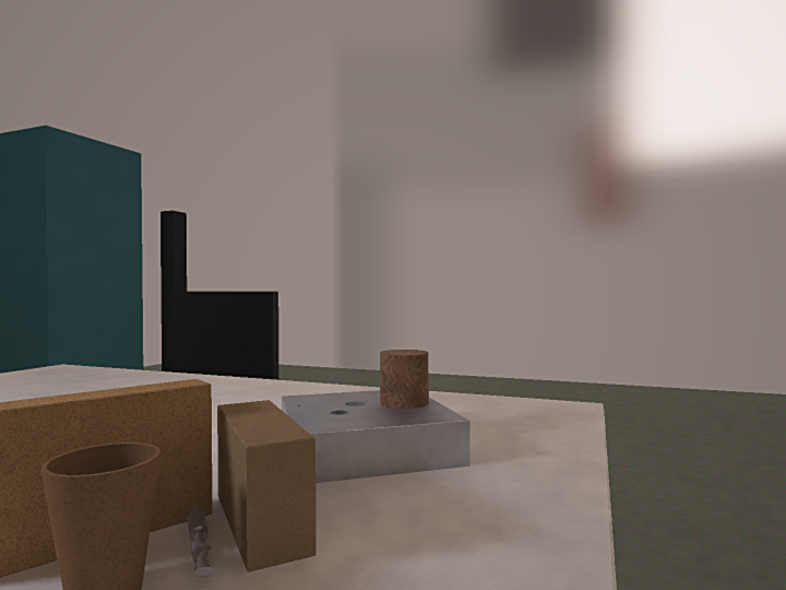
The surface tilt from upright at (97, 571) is 8°.
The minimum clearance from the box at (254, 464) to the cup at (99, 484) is 0.05m.
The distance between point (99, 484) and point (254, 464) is 0.08m.
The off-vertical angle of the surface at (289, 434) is 90°.
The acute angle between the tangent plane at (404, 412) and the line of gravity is 88°.
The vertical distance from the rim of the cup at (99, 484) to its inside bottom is 0.07m.
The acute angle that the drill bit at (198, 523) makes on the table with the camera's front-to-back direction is 24°.
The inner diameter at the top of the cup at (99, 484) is 0.05m.
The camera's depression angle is 1°.
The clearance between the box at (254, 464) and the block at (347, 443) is 0.02m.
